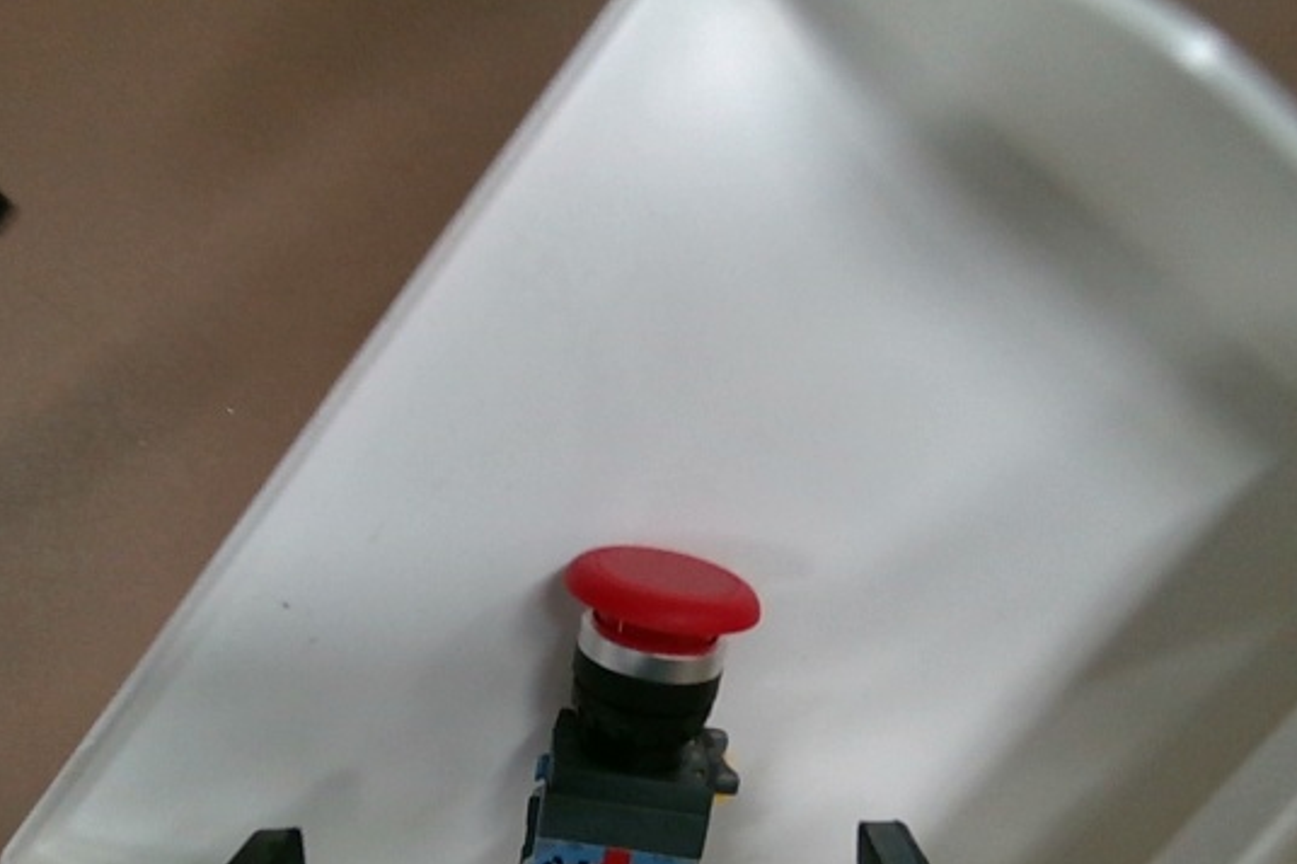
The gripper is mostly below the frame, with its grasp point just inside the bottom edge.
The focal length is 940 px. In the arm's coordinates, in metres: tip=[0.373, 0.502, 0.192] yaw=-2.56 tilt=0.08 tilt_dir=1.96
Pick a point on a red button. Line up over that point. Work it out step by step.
Red button: pixel (656, 598)
Where the gripper would land: (589, 787)
Error right in the picture ≈ 0.014 m
Error up in the picture ≈ 0.036 m
Picture right, in the arm's axes = (cos(yaw), sin(yaw)) = (cos(-2.56), sin(-2.56)) = (-0.836, -0.549)
Picture up, in the arm's axes = (-sin(yaw), cos(yaw)) = (0.549, -0.836)
Move = error right · picture right + error up · picture up = 0.014 · (-0.836, -0.549) + 0.036 · (0.549, -0.836) = (0.008, -0.038) m
New position = tip + move = (0.373, 0.502) + (0.008, -0.038) = (0.381, 0.464) m
Distance to move = √(0.008² + (-0.038)²) = 0.039 m
Lined up already (within 0.02 m)? 0.039 ≥ 0.02, so no
